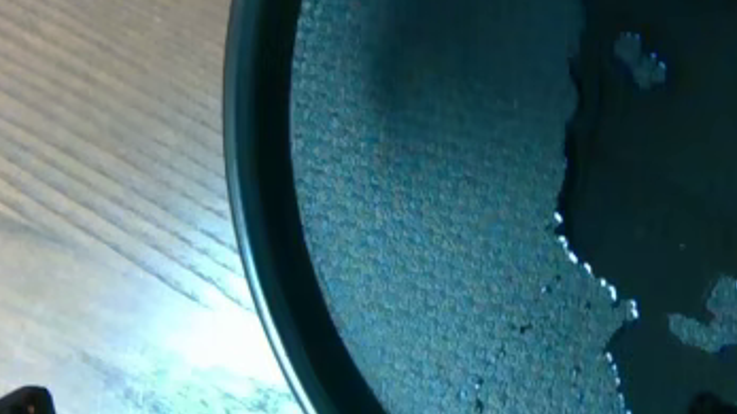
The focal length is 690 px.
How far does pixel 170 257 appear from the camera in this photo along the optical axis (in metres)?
0.24

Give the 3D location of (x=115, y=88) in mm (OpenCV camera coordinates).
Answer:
(-85, -40, 229)

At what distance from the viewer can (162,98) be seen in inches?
8.99

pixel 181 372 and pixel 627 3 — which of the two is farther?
pixel 181 372

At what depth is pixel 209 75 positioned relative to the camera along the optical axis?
226 millimetres

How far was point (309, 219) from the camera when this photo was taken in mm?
228

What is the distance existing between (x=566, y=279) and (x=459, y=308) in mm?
36

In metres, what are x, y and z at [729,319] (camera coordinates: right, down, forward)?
(0.116, 0.036, 0.221)

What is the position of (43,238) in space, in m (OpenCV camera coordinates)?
(-0.113, 0.011, 0.239)

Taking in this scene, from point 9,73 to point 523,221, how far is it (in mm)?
179

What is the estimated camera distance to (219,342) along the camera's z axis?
240 millimetres

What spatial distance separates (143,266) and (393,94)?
10.4cm

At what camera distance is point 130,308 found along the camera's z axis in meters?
0.24

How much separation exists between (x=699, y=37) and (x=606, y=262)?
75 mm

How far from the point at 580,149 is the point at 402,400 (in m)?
0.10

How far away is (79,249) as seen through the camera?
0.24 meters

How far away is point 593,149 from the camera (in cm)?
21.7

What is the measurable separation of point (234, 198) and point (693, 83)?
146 mm

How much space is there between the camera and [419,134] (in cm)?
22.1
